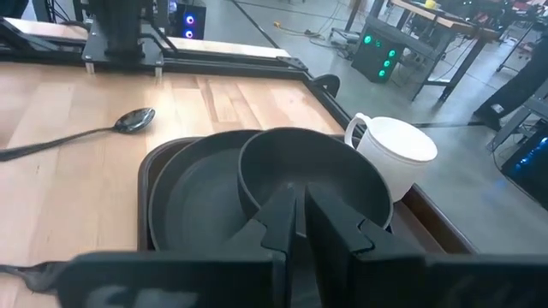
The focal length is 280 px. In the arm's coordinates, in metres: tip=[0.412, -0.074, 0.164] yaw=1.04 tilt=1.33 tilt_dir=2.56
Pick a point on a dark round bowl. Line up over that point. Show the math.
Dark round bowl: at (292, 157)
Going straight down, the gripper lands: below the image
Gap right in the image: about 0.032 m
Gap up in the image: about 0.177 m
Image right, in the arm's axes = (cos(yaw), sin(yaw)) = (cos(1.04), sin(1.04)) = (0.506, 0.862)
Image up, in the arm's axes = (-sin(yaw), cos(yaw)) = (-0.862, 0.506)
Move = gap right * image right + gap up * image up = 0.032 * (0.506, 0.862) + 0.177 * (-0.862, 0.506) = (-0.136, 0.117) m
Target = tip + move = (0.412, -0.074) + (-0.136, 0.117) = (0.276, 0.043) m
Distance to move = sqrt((-0.136)^2 + 0.117^2) = 0.179 m
Lined up before the move (within 0.02 m)? 0.179 >= 0.02, so no
